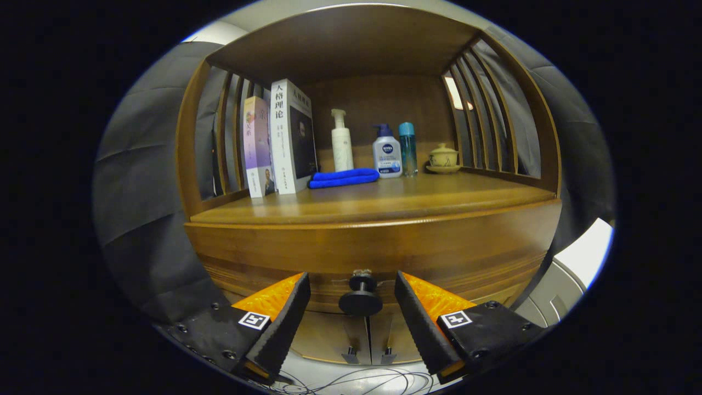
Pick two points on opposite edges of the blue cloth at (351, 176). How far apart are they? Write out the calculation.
True size ≈ 13.5 cm
Endpoints: (309, 181), (379, 174)
Size in the image = √((379 − 309)² + (181 − 174)²) = 70 px
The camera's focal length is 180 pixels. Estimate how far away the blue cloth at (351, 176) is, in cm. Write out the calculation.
Distance = focal length × true size ÷ size in the image = 180 × 13.5 ÷ 70 = 34.7 cm
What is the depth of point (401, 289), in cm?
12.2
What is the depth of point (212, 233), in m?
0.172
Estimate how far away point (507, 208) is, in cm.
13.9
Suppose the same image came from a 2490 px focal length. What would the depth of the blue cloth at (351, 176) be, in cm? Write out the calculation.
Distance = focal length × true size ÷ size in the image = 2490 × 13.5 ÷ 70 = 480.2 cm
